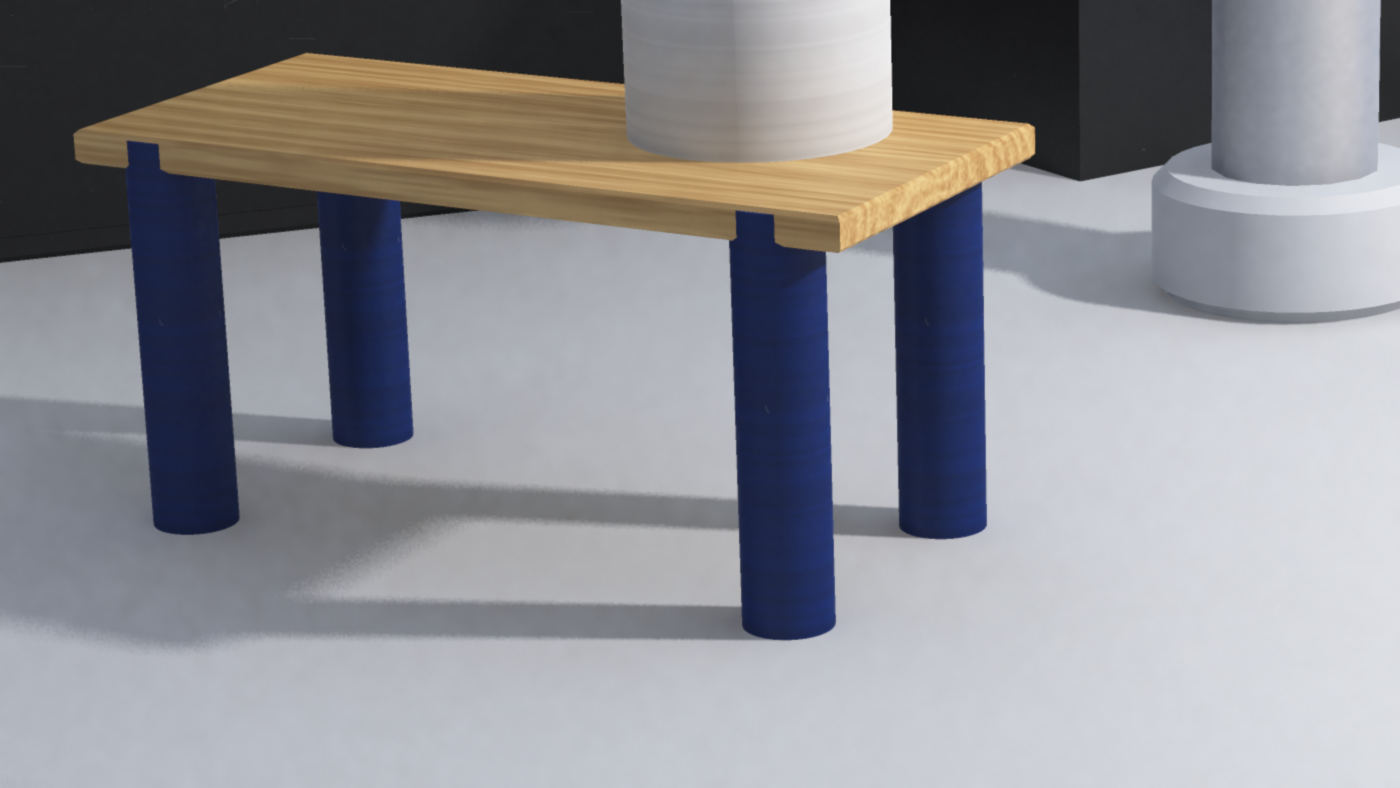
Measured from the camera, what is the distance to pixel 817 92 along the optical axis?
2.830 feet

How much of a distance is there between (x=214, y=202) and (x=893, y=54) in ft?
1.400

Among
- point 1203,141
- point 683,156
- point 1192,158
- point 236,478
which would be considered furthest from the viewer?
point 1203,141

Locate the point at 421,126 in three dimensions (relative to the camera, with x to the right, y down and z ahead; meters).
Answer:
(-0.064, -0.061, 0.909)

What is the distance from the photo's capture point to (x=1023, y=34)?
123.8 centimetres

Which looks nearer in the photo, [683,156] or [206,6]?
[683,156]

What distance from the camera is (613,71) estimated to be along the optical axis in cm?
121.0

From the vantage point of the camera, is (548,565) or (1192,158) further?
(1192,158)

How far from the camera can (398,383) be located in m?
0.992

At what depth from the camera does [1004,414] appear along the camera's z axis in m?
1.001

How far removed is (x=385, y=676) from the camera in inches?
33.09

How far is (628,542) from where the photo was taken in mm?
917

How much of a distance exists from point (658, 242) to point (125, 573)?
0.997 feet

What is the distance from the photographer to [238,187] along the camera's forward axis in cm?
119.0

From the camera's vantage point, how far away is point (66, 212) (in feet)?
3.861

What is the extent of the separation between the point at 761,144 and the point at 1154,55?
0.393m

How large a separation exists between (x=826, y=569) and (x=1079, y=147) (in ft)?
1.308

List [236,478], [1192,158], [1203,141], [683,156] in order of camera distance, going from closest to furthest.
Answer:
1. [683,156]
2. [236,478]
3. [1192,158]
4. [1203,141]

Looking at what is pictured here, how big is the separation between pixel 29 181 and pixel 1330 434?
409 mm

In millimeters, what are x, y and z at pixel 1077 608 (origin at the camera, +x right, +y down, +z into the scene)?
(82, 47, 865)

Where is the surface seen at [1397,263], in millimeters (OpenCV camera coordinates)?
(188, -35, 1069)

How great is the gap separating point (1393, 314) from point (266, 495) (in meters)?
0.319

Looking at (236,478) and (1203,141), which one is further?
(1203,141)
